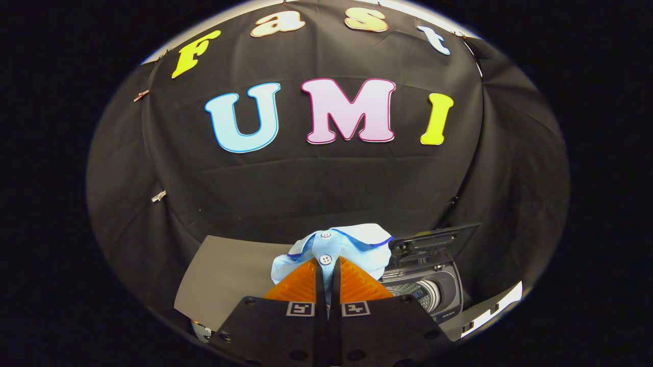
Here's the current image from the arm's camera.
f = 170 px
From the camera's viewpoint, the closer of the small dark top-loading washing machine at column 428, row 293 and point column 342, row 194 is the small dark top-loading washing machine at column 428, row 293.
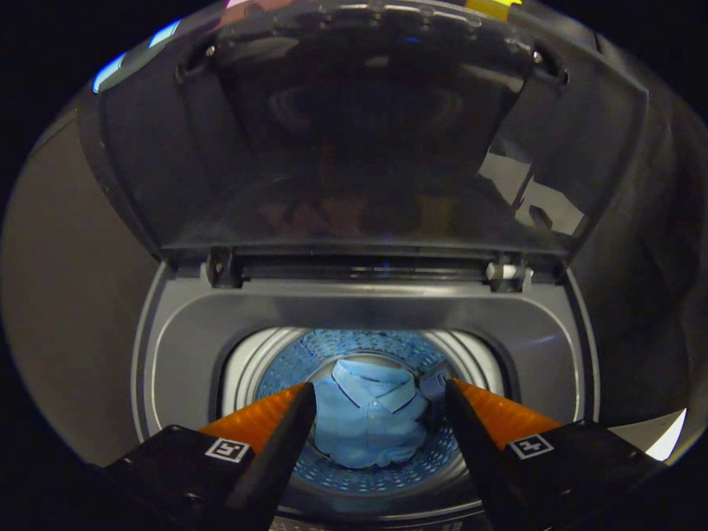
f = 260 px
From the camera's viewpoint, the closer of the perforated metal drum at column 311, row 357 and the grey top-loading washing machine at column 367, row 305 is the grey top-loading washing machine.
